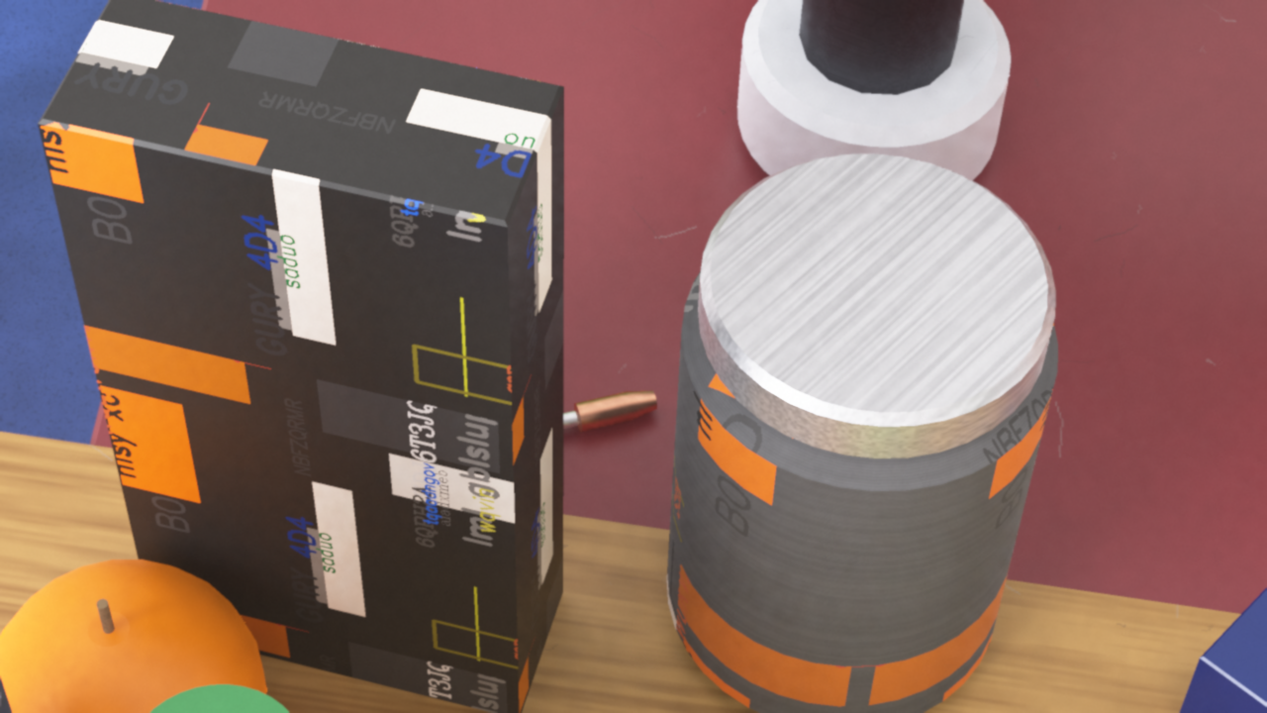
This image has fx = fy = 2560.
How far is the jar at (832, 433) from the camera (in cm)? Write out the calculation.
True size ≈ 7.9 cm
Endpoints: (676, 424), (1038, 446)
Apparent size = sqrt((1038 - 676)^2 + (446 - 424)^2) = 363 px
Distance from the camera = focal length * true size / apparent size = 2560 * 7.9 / 363 = 55.7 cm
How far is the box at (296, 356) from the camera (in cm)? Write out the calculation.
True size ≈ 10.0 cm
Endpoints: (91, 356), (563, 356)
Apparent size = 563 - 91 = 472 px
Distance from the camera = focal length * true size / apparent size = 2560 * 10.0 / 472 = 54.2 cm
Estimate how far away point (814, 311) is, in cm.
53.4
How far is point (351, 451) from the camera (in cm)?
54.4
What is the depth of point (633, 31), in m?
0.761
